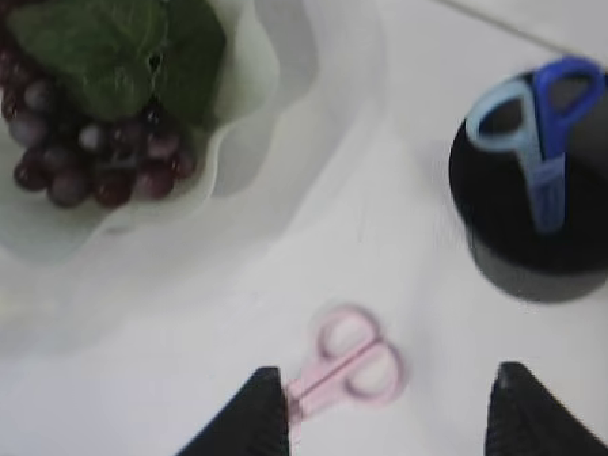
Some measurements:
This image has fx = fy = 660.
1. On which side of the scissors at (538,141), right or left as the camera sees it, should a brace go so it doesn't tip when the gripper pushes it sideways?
Right.
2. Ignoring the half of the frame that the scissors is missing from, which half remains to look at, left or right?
Right.
